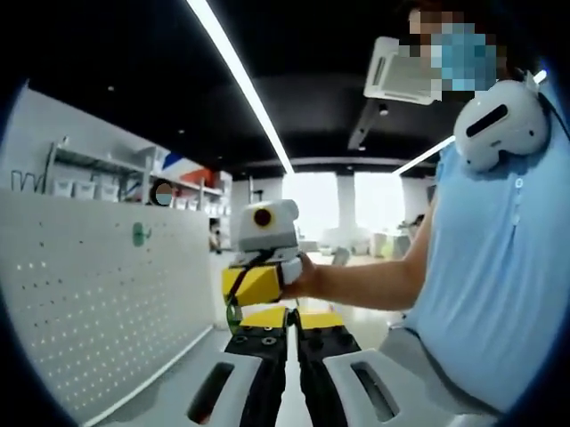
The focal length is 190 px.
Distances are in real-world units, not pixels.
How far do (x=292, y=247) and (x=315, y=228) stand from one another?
504.7 centimetres

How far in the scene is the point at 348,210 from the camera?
514.7cm

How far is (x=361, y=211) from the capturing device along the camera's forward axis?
5115 millimetres

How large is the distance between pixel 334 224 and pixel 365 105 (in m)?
3.336

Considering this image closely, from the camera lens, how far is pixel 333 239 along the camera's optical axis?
5.135 meters

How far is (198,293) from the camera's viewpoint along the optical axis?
1.492ft

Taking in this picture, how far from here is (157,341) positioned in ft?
0.872

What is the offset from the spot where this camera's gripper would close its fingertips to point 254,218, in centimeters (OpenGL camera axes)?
(-4.0, 5.1, -11.4)

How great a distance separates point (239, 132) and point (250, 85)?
1.713 meters

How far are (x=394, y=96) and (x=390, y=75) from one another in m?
0.405

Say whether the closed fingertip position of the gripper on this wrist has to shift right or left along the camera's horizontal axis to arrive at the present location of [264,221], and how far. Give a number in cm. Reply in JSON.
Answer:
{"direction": "left", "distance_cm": 2.8}

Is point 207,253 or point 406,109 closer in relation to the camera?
point 207,253

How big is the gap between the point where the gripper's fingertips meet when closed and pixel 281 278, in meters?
0.044

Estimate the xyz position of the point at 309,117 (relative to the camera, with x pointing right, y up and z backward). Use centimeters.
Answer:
(39.0, 183.0, -309.5)

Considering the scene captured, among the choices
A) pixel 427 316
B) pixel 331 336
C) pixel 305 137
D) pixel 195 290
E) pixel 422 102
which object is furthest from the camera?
pixel 305 137

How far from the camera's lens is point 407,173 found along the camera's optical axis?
16.258 ft

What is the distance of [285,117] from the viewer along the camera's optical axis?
121.07 inches

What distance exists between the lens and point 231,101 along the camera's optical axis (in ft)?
7.697

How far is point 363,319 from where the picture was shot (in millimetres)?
1825

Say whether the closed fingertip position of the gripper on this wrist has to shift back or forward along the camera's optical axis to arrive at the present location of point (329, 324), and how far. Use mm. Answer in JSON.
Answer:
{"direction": "back", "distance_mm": 46}

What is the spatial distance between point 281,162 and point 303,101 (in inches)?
80.79

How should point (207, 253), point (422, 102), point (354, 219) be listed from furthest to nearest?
1. point (354, 219)
2. point (422, 102)
3. point (207, 253)

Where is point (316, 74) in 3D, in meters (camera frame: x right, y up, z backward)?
(0.370, 1.866, -1.914)

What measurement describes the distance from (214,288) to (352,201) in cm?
489.1

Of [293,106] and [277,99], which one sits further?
[293,106]

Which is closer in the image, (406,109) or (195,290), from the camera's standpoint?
(195,290)

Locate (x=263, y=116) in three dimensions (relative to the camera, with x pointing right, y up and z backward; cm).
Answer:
(-35.0, 144.2, -238.2)
